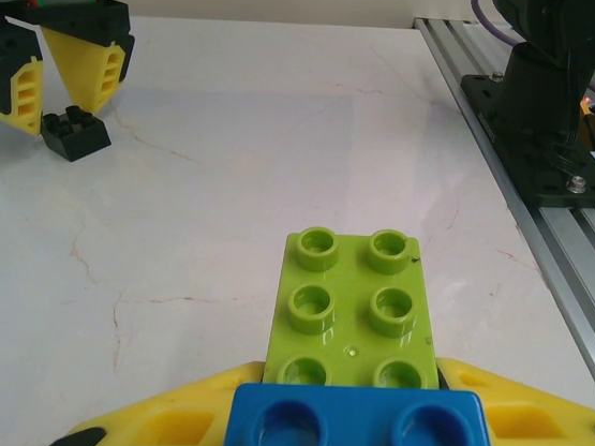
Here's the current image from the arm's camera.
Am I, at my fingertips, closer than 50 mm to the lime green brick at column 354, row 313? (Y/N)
Y.
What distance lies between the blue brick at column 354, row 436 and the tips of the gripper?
4.0 cm.
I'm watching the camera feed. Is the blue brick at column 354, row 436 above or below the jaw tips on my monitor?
Below.
